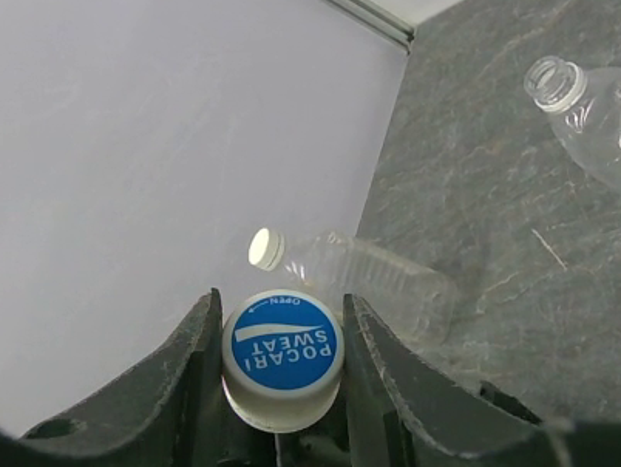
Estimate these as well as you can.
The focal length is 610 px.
**Question:** Tell me the distance from the viewpoint to the spot at pixel [67, 5].
(A) 32.1 inches (B) 17.5 inches (C) 9.6 inches
**Answer:** (A)

**Question:** Tell me the distance from the viewpoint to the spot at pixel [27, 398].
(A) 44.3 inches (B) 30.6 inches
**Answer:** (B)

**Question:** Tell me the distance from the viewpoint to the spot at pixel [184, 368].
(A) 3.8 inches (B) 5.4 inches
**Answer:** (A)

**Question:** Tell me the distance from the viewpoint to the spot at pixel [555, 28].
(A) 48.8 inches (B) 15.3 inches (C) 8.5 inches (D) 27.3 inches
**Answer:** (D)

**Question:** Tell me the distance from the viewpoint to the spot at pixel [320, 410].
(A) 11.2 inches (B) 5.2 inches
**Answer:** (B)

**Question:** Tell me the distance from the viewpoint to the spot at pixel [383, 299].
(A) 11.8 inches (B) 24.8 inches
**Answer:** (B)

**Question:** How far off is the spot at pixel [27, 398] from the spot at pixel [184, 368]?
(A) 160.8 inches (B) 93.0 inches (C) 31.1 inches (D) 53.7 inches
**Answer:** (C)

